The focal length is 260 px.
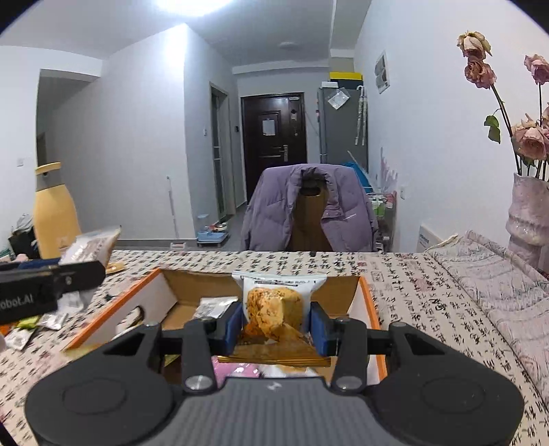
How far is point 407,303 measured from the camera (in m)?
0.386

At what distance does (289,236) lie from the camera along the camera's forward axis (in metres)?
1.147

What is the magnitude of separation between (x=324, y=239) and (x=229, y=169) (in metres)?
3.174

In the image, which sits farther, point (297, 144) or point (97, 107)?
point (297, 144)

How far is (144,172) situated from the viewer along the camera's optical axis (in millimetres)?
2585

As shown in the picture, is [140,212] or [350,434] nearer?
[350,434]

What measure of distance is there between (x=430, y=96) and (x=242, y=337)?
1.466 metres

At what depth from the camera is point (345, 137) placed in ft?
8.728

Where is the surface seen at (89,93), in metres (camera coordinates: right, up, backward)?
(-2.481, 2.072, -2.252)

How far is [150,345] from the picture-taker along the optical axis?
71 millimetres

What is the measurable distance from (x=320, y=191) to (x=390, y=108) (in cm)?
126.3

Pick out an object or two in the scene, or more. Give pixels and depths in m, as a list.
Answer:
- cardboard box (192, 285): 0.402 m

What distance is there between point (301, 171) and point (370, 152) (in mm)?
1917

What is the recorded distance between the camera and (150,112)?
7.651 feet

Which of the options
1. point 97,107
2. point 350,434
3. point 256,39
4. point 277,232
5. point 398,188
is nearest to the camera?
point 350,434

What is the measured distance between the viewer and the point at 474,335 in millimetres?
279

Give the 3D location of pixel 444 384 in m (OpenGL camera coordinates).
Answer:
(0.042, -0.034, -0.047)

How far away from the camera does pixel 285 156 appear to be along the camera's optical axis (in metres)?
4.427
